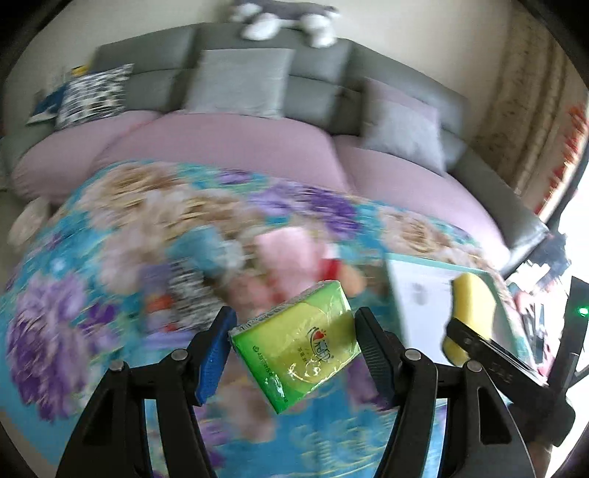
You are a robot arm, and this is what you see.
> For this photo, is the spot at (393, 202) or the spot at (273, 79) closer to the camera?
spot at (393, 202)
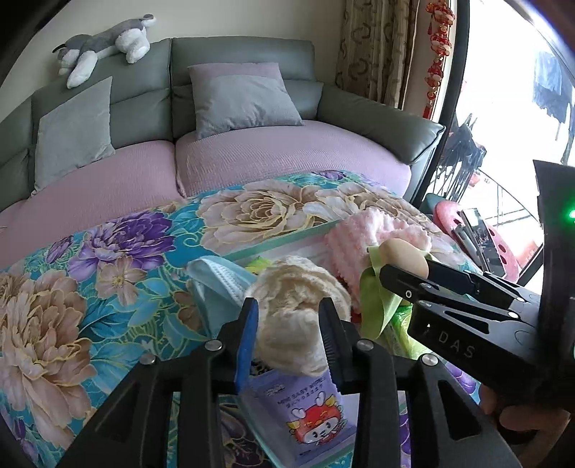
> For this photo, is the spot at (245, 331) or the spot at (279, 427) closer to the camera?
spot at (245, 331)
